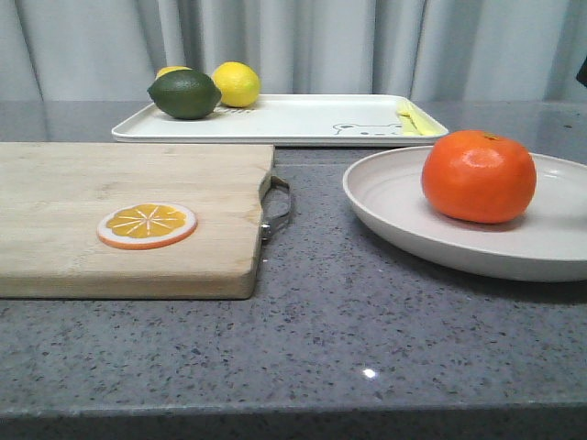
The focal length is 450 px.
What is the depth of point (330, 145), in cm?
48.3
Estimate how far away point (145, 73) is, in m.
0.736
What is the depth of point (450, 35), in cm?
73.9
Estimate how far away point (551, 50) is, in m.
0.742
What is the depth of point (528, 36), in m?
0.748
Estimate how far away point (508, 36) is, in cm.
76.5
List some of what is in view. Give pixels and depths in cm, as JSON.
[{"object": "orange mandarin", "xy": [470, 175], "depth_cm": 28.0}, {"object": "grey curtain", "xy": [51, 50], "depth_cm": 73.8}, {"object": "green lime", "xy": [182, 94], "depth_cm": 57.2}]
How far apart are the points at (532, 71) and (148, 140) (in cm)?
64.4
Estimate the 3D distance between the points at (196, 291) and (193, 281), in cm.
0.5
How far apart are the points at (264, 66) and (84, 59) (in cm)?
29.2
